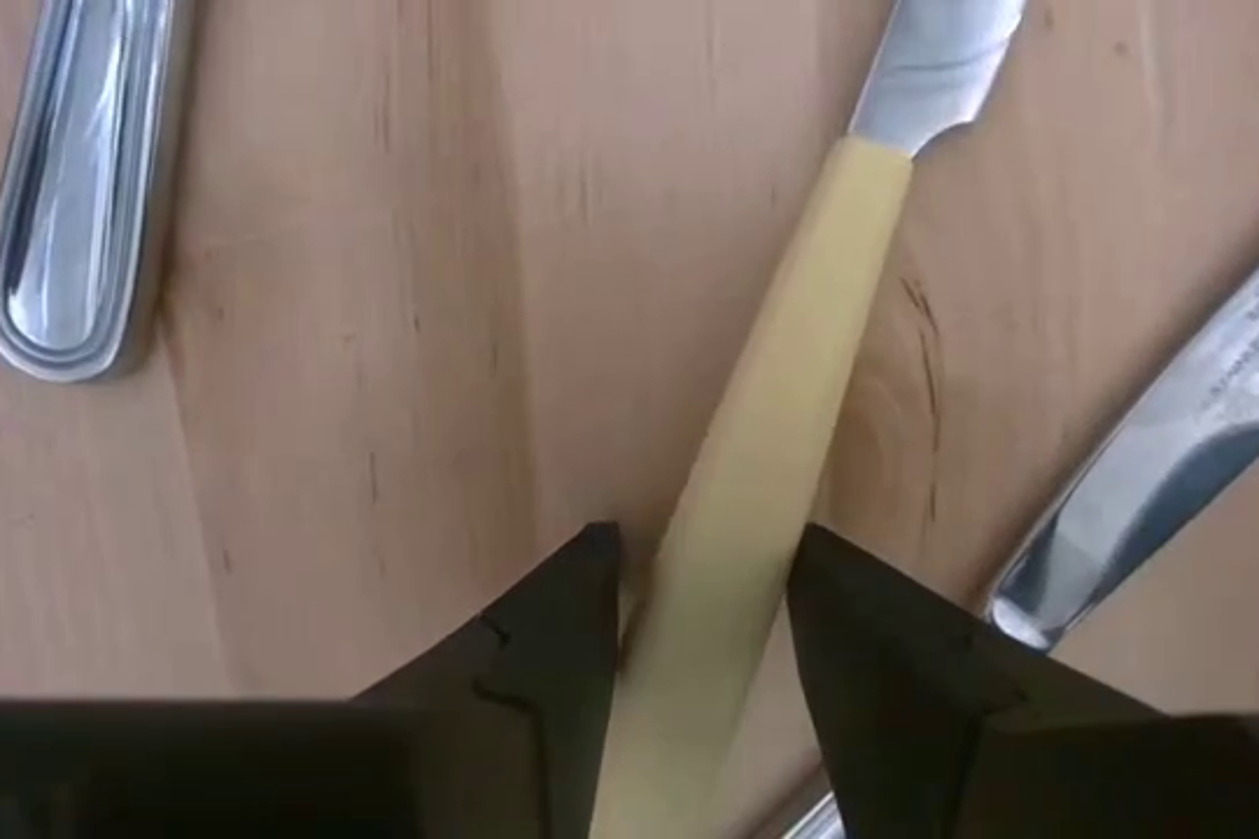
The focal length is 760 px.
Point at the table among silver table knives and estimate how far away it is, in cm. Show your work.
Position in the image: (75, 189)
Opposite edges: (6, 174), (174, 199)
Size in pixels = sqrt((174 - 6)**2 + (199 - 174)**2) = 170 px
Physical size ~ 2.0 cm
Depth = focal length * physical size / size in pixels = 760 * 2.0 / 170 = 8.9 cm
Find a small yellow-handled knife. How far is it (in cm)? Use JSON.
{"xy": [779, 371], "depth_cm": 8.9}
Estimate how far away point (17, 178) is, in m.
0.090
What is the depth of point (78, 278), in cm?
9.2
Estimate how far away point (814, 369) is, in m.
0.089
